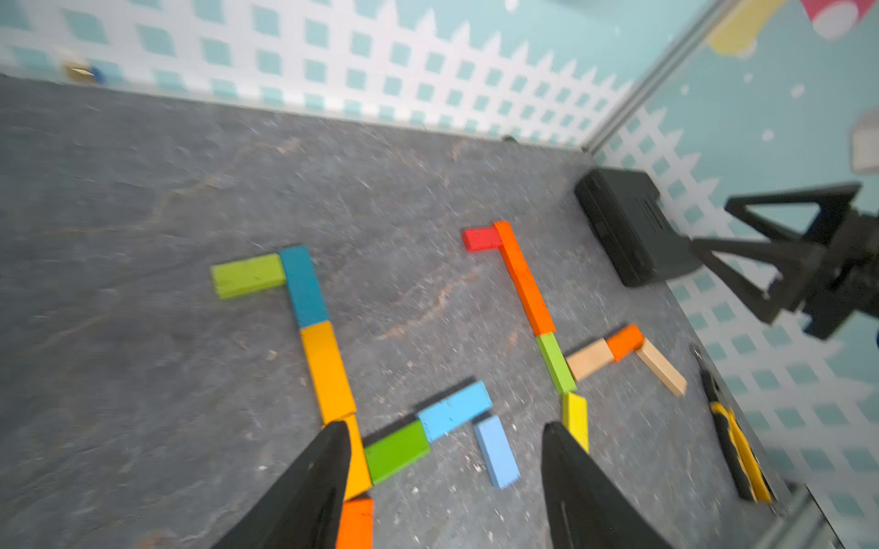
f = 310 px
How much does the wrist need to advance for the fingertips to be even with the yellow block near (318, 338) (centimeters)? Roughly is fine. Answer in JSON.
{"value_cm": 19}
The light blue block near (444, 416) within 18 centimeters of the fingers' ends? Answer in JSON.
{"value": false}
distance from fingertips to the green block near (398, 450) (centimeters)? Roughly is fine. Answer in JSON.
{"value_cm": 23}
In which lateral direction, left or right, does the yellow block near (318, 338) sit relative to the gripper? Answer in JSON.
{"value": "left"}
